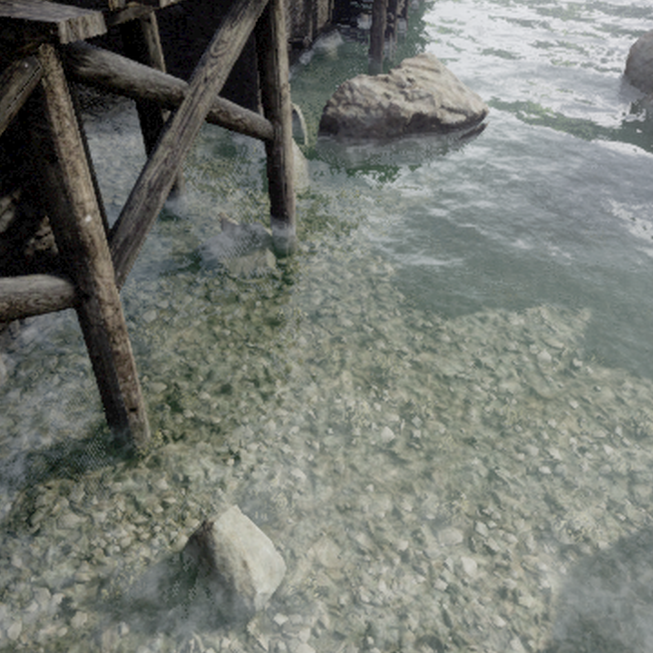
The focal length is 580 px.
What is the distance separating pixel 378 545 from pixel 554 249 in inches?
289

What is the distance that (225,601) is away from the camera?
5413 millimetres

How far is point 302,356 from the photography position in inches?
329

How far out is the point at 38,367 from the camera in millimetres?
7587

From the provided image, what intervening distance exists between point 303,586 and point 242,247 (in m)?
5.86

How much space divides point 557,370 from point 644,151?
9239 mm

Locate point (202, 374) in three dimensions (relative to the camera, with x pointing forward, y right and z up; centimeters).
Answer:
(785, -170, -66)

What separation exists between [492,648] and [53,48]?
20.7 ft

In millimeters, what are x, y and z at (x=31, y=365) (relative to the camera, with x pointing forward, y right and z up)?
(7612, -3924, -527)

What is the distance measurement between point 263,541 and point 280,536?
453 mm

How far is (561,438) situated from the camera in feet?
24.8

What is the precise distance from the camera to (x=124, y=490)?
639 centimetres

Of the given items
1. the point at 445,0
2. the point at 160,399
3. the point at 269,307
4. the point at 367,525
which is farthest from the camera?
the point at 445,0

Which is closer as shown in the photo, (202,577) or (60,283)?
(60,283)

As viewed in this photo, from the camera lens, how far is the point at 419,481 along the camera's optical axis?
22.5ft

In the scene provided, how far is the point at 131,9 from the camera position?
506 cm

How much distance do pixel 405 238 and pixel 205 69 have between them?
5406mm

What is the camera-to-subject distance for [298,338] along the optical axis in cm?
862

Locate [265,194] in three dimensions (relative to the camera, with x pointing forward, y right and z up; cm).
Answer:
(1175, -124, 264)

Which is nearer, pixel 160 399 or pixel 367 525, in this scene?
pixel 367 525

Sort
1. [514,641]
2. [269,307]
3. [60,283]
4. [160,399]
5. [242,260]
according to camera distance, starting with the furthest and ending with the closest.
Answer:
[242,260] → [269,307] → [160,399] → [514,641] → [60,283]

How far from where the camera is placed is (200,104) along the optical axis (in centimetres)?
656

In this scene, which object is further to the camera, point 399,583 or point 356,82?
point 356,82
